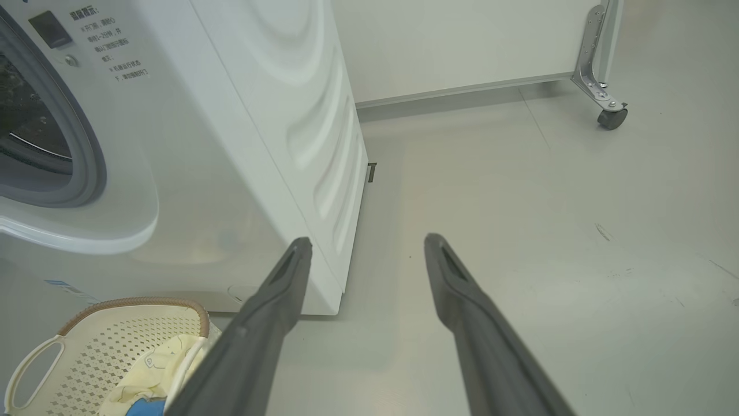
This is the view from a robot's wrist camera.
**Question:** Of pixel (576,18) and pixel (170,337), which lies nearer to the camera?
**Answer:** Closer: pixel (170,337)

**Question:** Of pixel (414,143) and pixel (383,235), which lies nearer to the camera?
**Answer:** Closer: pixel (383,235)

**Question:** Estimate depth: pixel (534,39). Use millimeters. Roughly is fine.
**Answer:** Its depth is about 654 mm.

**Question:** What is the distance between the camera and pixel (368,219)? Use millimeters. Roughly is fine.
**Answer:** I'd say 617 mm.

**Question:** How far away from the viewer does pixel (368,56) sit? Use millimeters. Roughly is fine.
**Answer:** Around 694 mm.

